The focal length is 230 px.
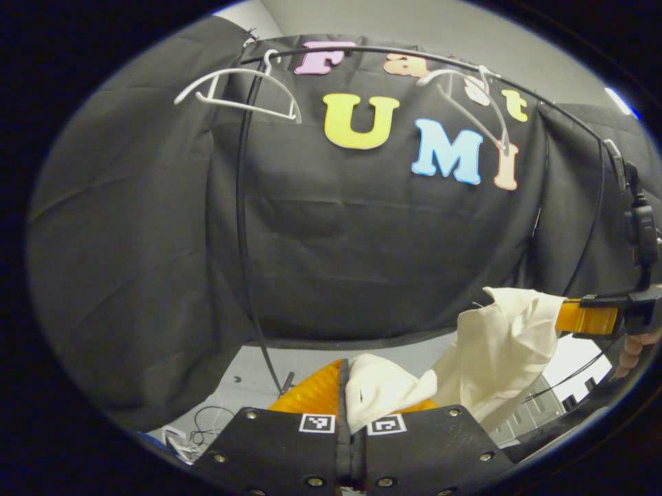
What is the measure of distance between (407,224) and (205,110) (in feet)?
3.856

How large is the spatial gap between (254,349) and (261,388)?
283mm

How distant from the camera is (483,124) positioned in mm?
759

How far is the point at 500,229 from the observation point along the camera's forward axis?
39.76 inches

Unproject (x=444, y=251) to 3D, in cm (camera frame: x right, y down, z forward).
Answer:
(59.3, 2.1, 104.8)

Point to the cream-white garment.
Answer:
(497, 351)

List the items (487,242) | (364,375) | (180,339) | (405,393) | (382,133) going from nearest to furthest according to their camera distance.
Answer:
(405,393), (364,375), (180,339), (382,133), (487,242)

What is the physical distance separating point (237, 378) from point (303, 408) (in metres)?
1.127

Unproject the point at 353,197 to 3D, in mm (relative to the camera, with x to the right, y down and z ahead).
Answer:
(95, -250, 930)

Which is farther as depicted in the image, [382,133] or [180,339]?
[382,133]

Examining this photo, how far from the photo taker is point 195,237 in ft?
2.758

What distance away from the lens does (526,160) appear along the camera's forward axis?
0.808m

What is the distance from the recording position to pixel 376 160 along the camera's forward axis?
34.22 inches

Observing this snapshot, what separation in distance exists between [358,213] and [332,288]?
440mm

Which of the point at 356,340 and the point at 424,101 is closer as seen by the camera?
the point at 424,101

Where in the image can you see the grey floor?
(297,362)

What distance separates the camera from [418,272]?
1086 millimetres

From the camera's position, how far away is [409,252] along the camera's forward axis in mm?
1038

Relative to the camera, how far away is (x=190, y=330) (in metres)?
0.750
